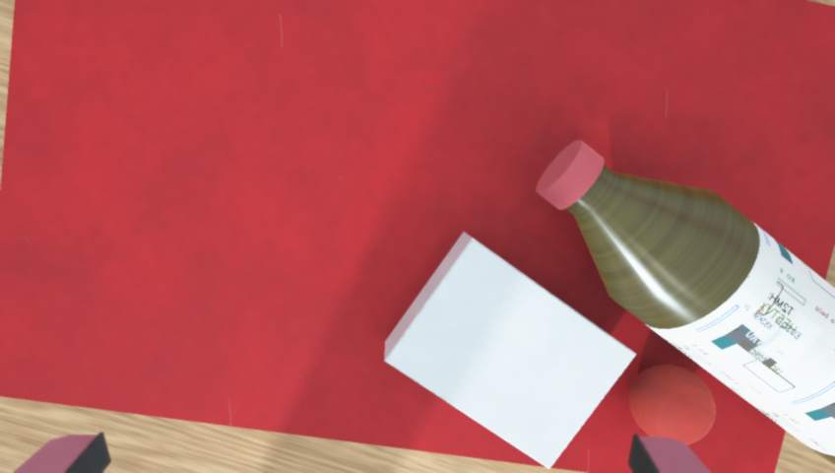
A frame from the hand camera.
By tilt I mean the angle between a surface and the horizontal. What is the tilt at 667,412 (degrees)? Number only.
37
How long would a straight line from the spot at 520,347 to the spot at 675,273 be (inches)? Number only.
3.0
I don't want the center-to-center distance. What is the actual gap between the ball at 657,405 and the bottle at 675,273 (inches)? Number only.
0.2
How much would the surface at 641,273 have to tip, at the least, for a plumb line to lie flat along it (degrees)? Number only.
42
